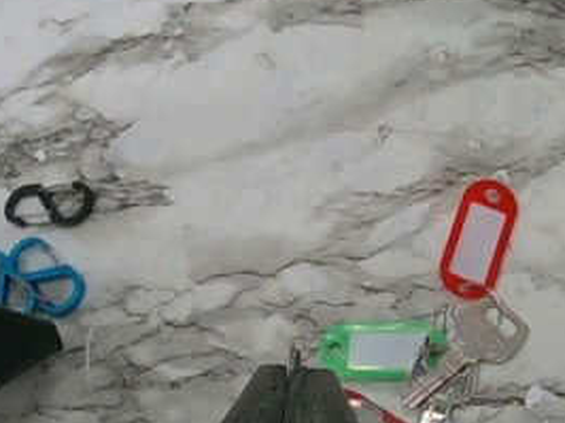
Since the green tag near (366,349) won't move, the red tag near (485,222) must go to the left in the image to meet it.
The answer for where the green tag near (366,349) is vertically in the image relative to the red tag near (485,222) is down.
